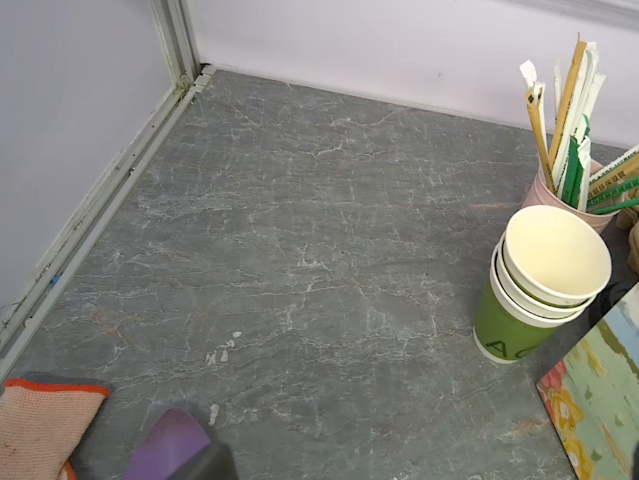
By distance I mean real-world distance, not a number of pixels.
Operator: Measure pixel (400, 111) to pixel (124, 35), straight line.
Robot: Straight line: 14.7 inches.
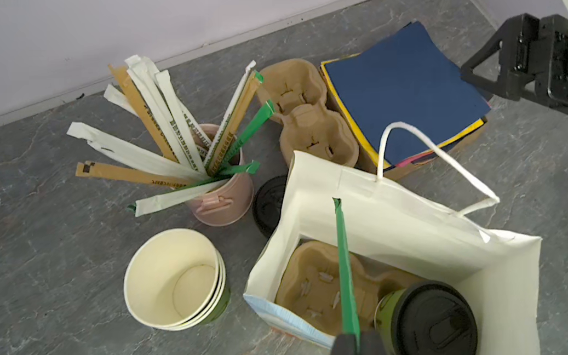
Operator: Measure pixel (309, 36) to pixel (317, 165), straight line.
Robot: Straight line: 18.3 inches.
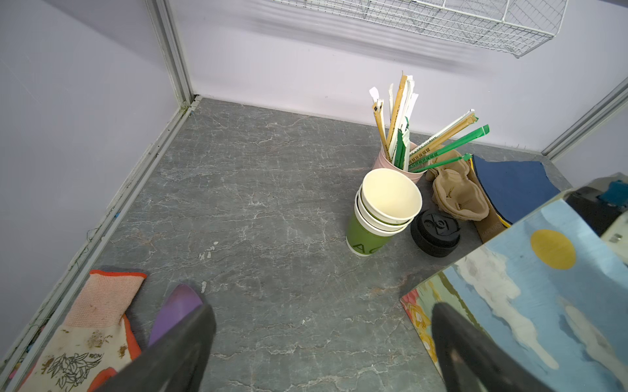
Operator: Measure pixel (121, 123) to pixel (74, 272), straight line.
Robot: Straight line: 10.5 inches.
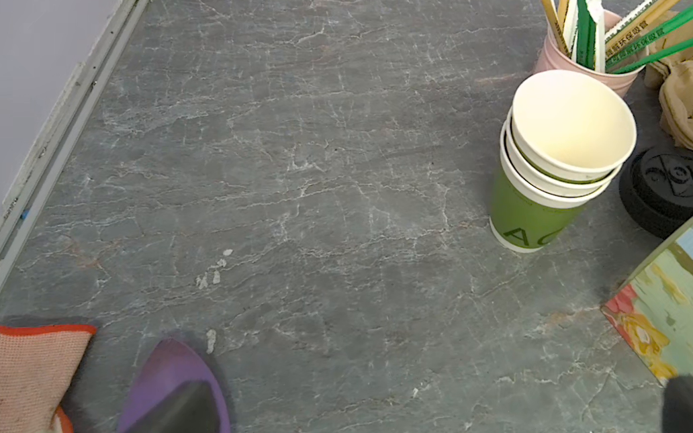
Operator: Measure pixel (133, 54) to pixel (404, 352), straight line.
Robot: Straight line: 17.0 inches.
